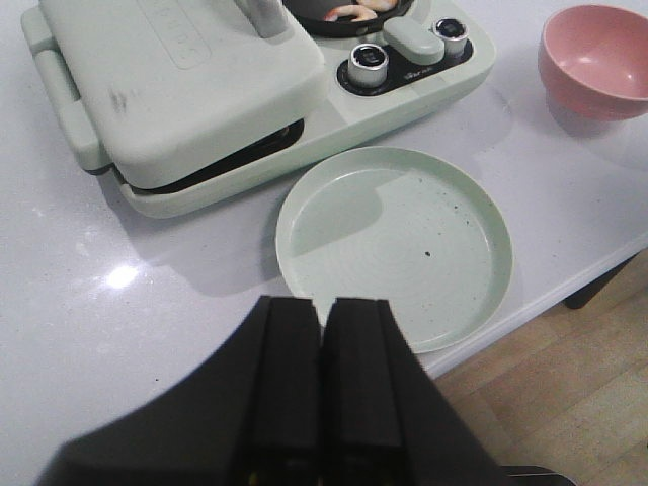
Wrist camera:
> How far from the camera would you say the spot at pixel (561, 464) is?
The distance from the camera to the spot at pixel (561, 464) is 104.1 centimeters.
> Which is further into the scene, the spot at pixel (625, 141) or the spot at pixel (277, 277)?
Given the spot at pixel (625, 141) and the spot at pixel (277, 277), the farther one from the lens is the spot at pixel (625, 141).
> Is the separation between the spot at pixel (238, 38) and the camera under 20 centimeters?
No.
> What is the distance between the spot at pixel (238, 38) and the spot at pixel (213, 258), measured point to point?
The distance separating the spot at pixel (238, 38) and the spot at pixel (213, 258) is roughly 16.7 centimeters.
